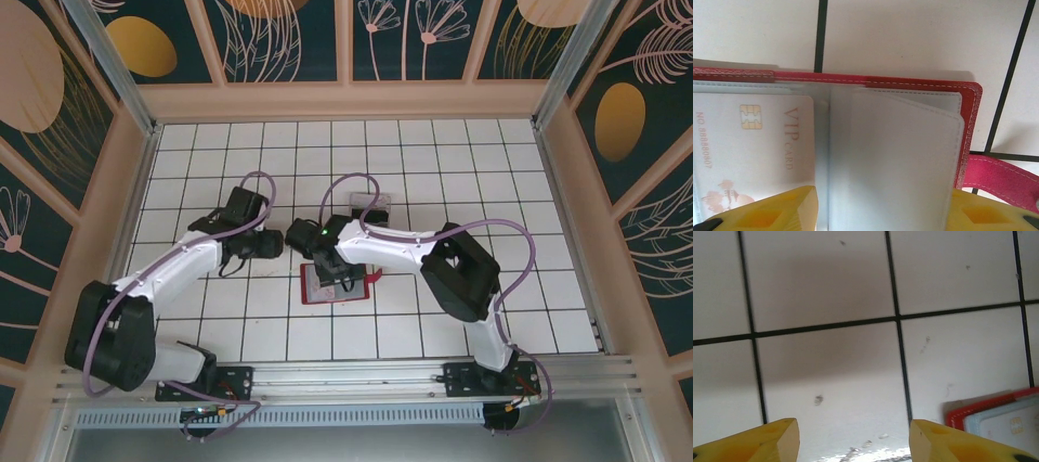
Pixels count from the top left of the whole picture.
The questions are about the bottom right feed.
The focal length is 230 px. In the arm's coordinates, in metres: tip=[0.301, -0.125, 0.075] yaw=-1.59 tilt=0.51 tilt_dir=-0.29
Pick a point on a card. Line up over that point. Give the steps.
Card: at (1015, 423)
Going straight down, the gripper lands at: (839, 397)
Offset right in the picture ≈ 0.125 m
Offset up in the picture ≈ -0.021 m
Picture right, in the arm's axes = (cos(yaw), sin(yaw)) = (cos(-1.59), sin(-1.59)) = (-0.019, -1.000)
Picture up, in the arm's axes = (-sin(yaw), cos(yaw)) = (1.000, -0.019)
Move = offset right × picture right + offset up × picture up = 0.125 × (-0.019, -1.000) + (-0.021) × (1.000, -0.019) = (-0.023, -0.125) m
Target = tip + move = (0.301, -0.125) + (-0.023, -0.125) = (0.278, -0.250) m
Distance to move = √((-0.023)² + (-0.125)²) = 0.127 m
Already lined up (within 0.02 m)? 0.127 ≥ 0.02, so no
